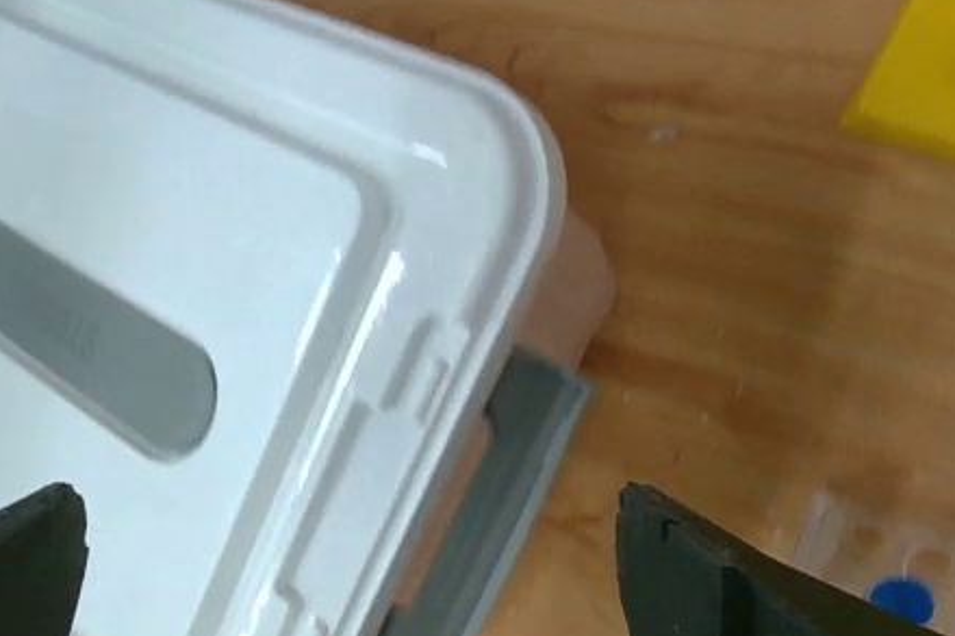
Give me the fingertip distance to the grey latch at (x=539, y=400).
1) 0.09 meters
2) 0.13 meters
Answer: 1
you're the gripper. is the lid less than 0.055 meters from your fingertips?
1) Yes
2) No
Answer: 2
